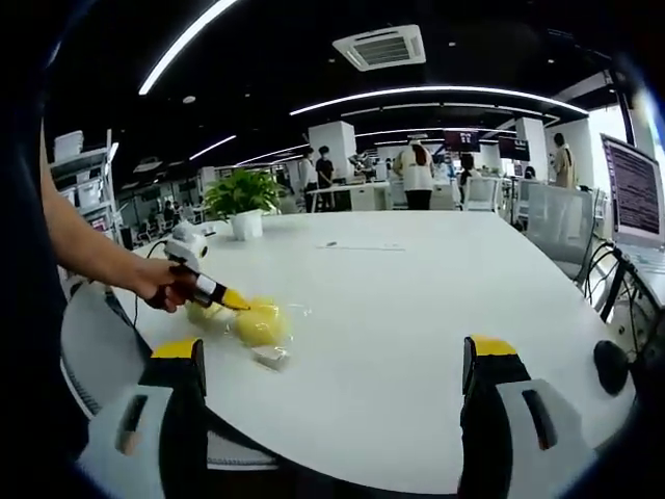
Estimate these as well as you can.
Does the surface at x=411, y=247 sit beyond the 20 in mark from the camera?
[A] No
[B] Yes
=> B
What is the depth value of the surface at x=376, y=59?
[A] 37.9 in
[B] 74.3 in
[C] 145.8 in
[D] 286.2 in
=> B
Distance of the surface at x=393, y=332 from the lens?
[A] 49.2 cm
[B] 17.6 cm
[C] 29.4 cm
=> C
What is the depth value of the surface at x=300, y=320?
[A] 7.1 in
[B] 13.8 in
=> B
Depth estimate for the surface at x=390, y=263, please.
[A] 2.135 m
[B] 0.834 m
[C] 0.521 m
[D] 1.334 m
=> C
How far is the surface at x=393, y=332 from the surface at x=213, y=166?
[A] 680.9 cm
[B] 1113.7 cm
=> A
